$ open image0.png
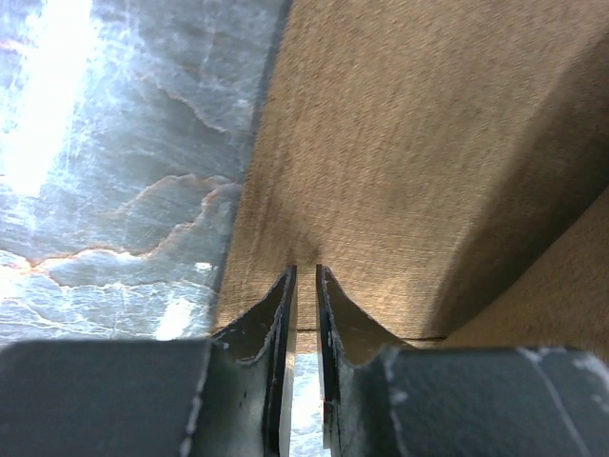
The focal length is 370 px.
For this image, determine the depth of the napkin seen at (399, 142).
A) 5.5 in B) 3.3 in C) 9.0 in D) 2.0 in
A) 5.5 in
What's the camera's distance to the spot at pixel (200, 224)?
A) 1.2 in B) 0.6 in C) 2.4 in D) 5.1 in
D) 5.1 in
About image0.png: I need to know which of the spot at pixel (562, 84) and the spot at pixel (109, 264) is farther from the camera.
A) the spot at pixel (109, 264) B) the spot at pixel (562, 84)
B) the spot at pixel (562, 84)
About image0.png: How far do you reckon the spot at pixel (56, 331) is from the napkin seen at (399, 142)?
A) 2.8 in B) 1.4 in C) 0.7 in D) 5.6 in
D) 5.6 in
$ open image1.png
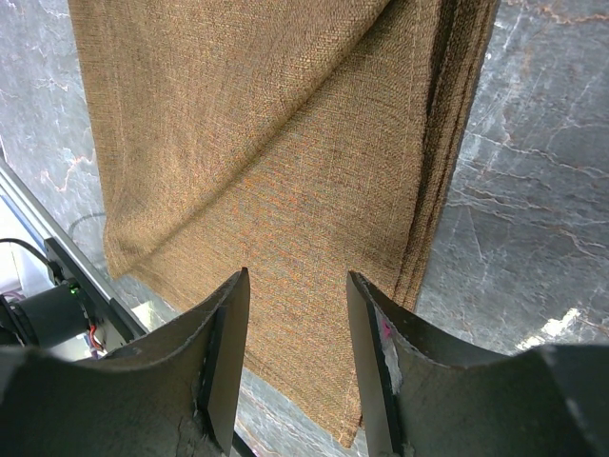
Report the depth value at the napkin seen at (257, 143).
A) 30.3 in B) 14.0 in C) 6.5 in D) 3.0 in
C) 6.5 in
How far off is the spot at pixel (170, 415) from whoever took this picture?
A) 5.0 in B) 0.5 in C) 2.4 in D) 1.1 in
C) 2.4 in
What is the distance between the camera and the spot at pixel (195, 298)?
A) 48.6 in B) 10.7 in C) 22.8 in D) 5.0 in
B) 10.7 in
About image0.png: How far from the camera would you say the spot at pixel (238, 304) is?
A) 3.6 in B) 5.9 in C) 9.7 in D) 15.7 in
B) 5.9 in
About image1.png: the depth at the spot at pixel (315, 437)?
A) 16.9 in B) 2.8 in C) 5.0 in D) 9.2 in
D) 9.2 in
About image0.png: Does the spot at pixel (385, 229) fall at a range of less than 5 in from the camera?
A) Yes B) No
B) No
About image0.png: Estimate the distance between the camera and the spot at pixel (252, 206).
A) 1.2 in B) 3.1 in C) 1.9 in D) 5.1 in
D) 5.1 in
